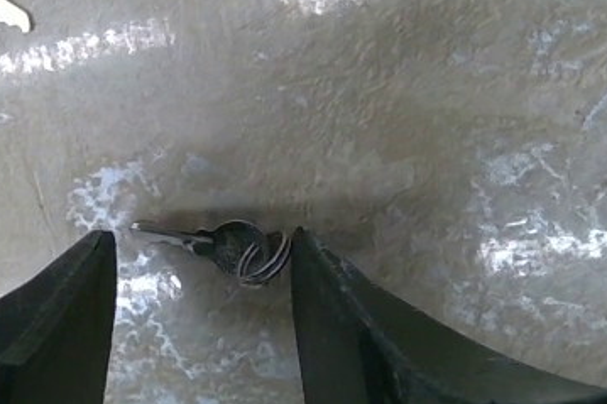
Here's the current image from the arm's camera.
1. What is the Euclidean distance from the gripper fingertips to the tiny key @ (235, 249)? Report lengths in millimeters. A rough figure will do. Tell me briefly.
The tiny key @ (235, 249) sits 10 mm from the gripper's fingertips.
